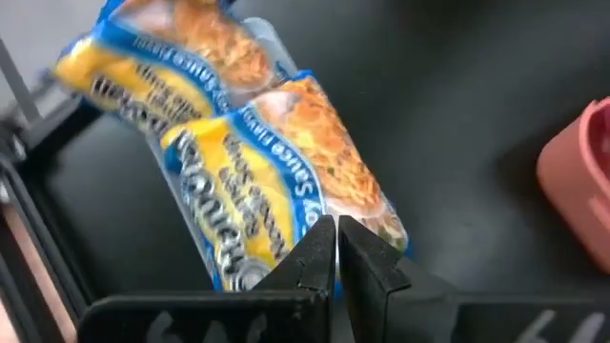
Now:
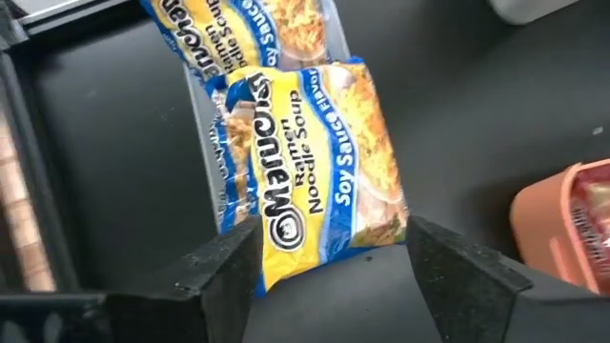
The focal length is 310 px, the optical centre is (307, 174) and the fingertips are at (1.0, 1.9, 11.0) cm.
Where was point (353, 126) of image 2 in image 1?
[305, 148]
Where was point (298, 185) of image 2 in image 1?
[252, 234]
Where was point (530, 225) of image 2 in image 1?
[563, 187]
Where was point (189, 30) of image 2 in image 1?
[132, 104]
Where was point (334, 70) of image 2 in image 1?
[271, 97]
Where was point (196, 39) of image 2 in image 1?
[142, 109]
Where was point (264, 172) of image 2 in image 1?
[213, 233]
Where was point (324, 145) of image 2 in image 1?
[275, 181]
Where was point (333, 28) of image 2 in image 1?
[273, 47]
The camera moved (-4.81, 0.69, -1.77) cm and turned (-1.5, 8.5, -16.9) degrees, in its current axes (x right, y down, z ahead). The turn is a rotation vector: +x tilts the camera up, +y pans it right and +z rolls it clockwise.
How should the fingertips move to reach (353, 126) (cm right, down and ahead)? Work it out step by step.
In image 1: (305, 148)
Lens distortion: small
Without the rotation = (305, 148) rotated by (1.5, -8.5, 16.9) degrees = (268, 133)
Shift in x = 268 - 353 = -85 px
Pixels from centre = 268 - 307 = -39 px
Depth = (focal length * move right - pixels from centre * move ahead) / shift = (310 * (-4.81) - (-39) * (-1.77)) / (-85) = (-1491.1 - 69.03) / (-85) = -1560.13 / (-85) = 18.4 cm
Right of the camera = (x - centre x) * depth / focal length = (353 - 307) * 18.4 / 310 = 2.7 cm
Down from the camera = (y - centre y) * depth / focal length = (126 - 174) * 18.4 / 310 = -2.8 cm
Offset = (right, down, depth) - fingertips = (2.7, -2.8, 18.4) - (1.0, 1.9, 11.0) = (1.7, -4.7, 7.4) cm
Would the fingertips close on that exact spot? no
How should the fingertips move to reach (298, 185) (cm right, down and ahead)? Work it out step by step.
In image 1: (252, 234)
Lens distortion: small
Without the rotation = (252, 234) rotated by (1.5, -8.5, 16.9) degrees = (189, 202)
Shift in x = 189 - 298 = -109 px
Pixels from centre = 189 - 307 = -118 px
Depth = (focal length * move right - pixels from centre * move ahead) / shift = (310 * (-4.81) - (-118) * (-1.77)) / (-109) = (-1491.1 - 208.86) / (-109) = -1699.96 / (-109) = 15.6 cm
Right of the camera = (x - centre x) * depth / focal length = (298 - 307) * 15.6 / 310 = -0.5 cm
Down from the camera = (y - centre y) * depth / focal length = (185 - 174) * 15.6 / 310 = 0.6 cm
Offset = (right, down, depth) - fingertips = (-0.5, 0.6, 15.6) - (1.0, 1.9, 11.0) = (-1.5, -1.3, 4.6) cm
Would the fingertips close on that exact spot? no
